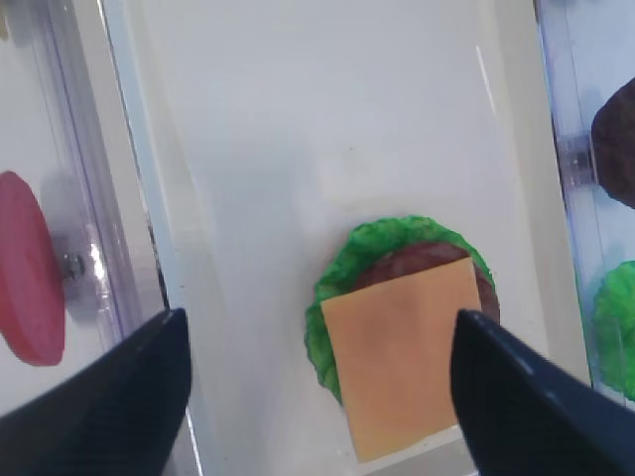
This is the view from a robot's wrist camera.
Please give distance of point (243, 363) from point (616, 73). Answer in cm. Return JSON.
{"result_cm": 31.8}
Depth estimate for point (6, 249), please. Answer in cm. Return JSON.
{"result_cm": 17.9}
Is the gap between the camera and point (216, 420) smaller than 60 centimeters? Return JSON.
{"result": true}
